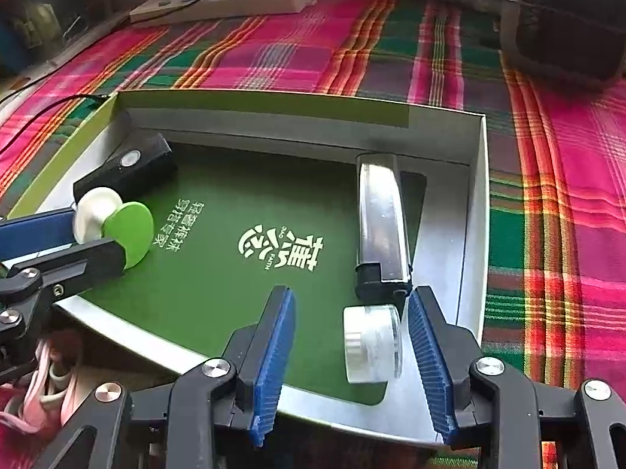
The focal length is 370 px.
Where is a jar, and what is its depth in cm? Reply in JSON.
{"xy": [373, 345], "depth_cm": 11.0}
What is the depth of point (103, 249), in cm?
12.5
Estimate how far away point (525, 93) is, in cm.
25.0
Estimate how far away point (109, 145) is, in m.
0.217
